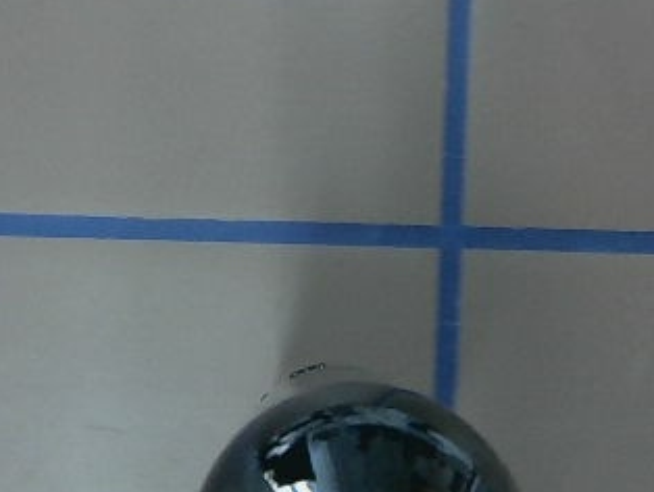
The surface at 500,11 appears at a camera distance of 0.425 m.
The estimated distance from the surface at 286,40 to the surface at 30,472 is 0.216 m.
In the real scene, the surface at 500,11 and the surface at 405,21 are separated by 0.042 m, point to point.
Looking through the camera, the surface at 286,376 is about 0.413 m away.
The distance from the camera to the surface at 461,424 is 0.205 m.
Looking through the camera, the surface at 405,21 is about 0.423 m away.
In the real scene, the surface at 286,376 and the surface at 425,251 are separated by 0.081 m, point to point.
